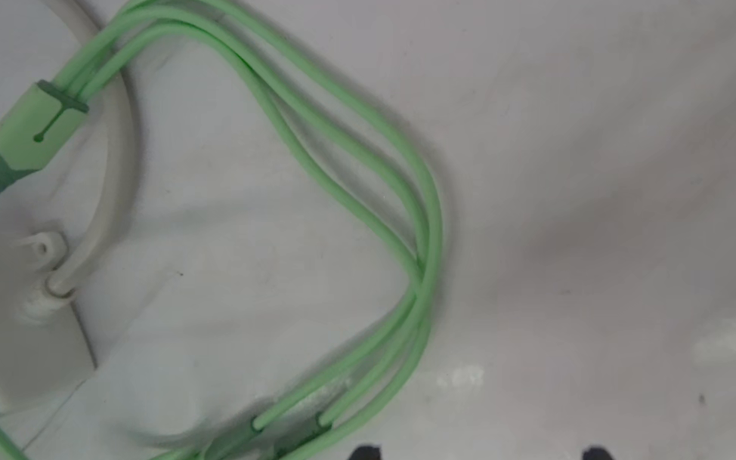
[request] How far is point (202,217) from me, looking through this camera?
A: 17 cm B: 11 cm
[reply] A
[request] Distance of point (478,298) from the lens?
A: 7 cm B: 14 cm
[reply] B
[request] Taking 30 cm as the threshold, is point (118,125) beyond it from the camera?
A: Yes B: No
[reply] B
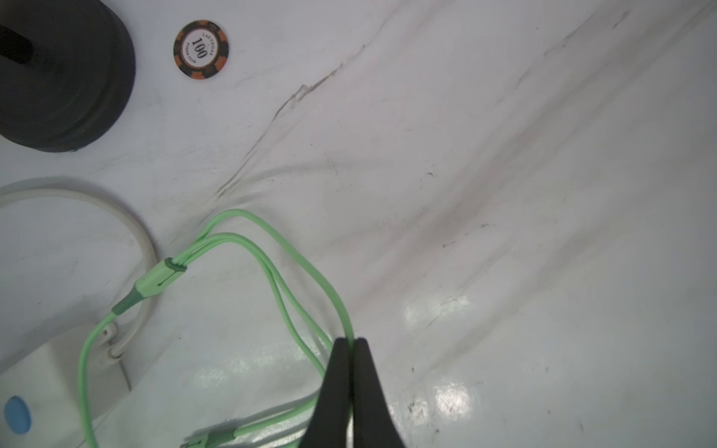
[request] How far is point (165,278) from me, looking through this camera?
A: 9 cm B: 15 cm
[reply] B
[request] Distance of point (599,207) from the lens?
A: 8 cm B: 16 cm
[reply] B
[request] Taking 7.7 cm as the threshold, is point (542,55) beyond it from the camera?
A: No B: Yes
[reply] B
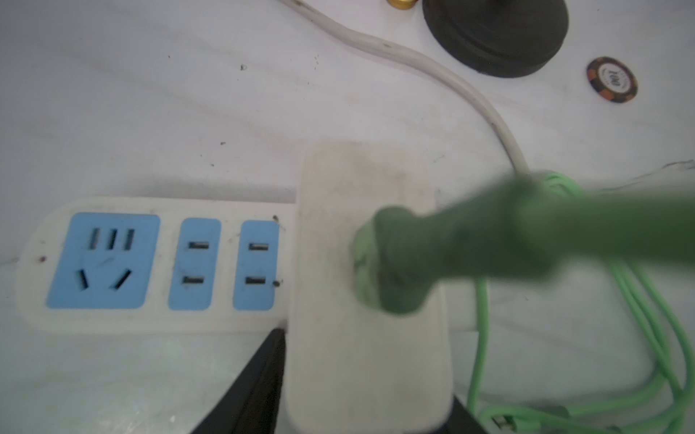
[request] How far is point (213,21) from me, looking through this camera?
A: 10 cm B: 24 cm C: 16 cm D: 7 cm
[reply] C
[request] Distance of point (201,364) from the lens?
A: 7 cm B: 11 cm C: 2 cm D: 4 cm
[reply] B
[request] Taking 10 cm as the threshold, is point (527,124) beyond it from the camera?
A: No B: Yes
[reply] B
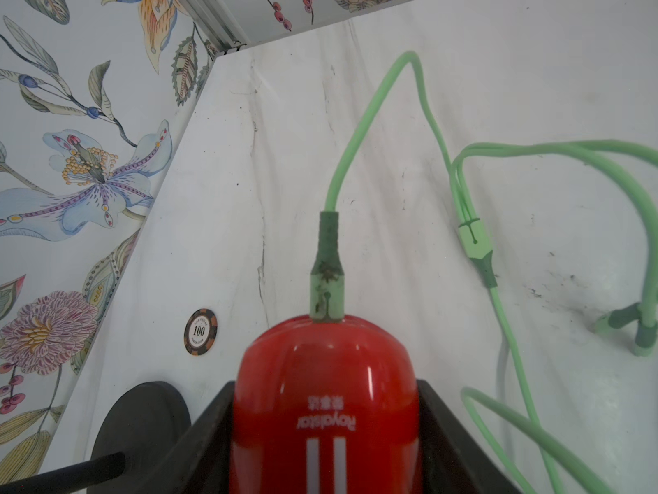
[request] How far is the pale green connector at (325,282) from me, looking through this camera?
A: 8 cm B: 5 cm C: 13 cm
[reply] A
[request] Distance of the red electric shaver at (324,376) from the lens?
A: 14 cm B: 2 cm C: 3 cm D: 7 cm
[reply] D
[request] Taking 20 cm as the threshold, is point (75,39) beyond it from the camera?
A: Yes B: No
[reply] A
